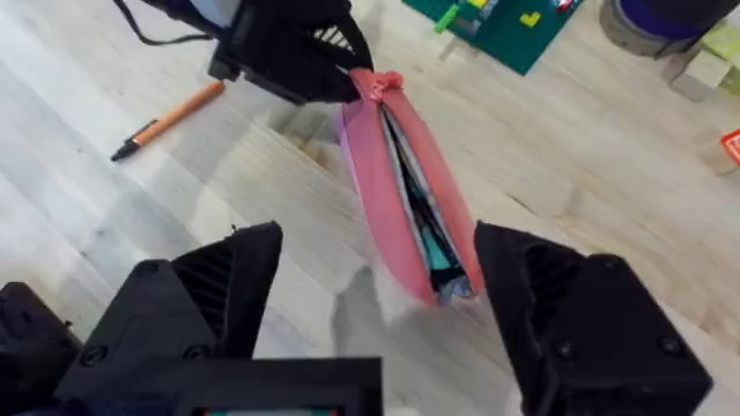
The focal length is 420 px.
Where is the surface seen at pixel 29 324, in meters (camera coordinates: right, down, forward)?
(-0.343, 0.121, 0.420)

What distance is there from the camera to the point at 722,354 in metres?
0.36

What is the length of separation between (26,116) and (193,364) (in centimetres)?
54.6

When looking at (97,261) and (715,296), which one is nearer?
(715,296)

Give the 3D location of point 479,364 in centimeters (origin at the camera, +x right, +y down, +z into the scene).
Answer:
(9.3, 14.6, 37.8)

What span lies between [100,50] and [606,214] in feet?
1.91

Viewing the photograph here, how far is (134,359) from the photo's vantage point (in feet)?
0.35

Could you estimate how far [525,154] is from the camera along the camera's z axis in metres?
0.42

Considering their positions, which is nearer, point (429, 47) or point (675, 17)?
point (675, 17)

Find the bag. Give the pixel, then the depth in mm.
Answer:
(399, 198), 329 mm

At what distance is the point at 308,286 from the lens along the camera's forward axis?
1.348 ft

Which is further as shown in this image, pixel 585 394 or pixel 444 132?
pixel 444 132

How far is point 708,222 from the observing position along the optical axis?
1.262 feet

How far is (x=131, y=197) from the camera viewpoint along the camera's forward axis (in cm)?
45.2

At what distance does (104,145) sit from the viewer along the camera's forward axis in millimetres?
470

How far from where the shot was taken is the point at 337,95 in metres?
0.35

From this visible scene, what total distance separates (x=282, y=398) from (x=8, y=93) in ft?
1.98

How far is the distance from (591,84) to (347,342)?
1.147 feet
